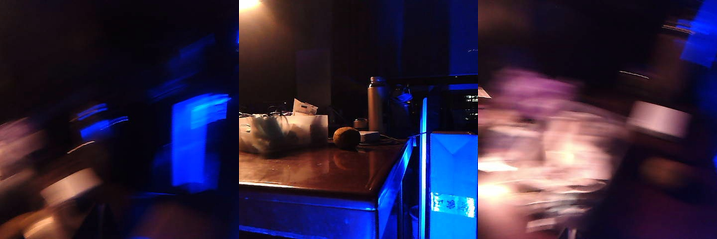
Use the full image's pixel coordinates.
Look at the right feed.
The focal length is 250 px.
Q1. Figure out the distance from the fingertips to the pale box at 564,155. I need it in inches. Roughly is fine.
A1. Around 15 in

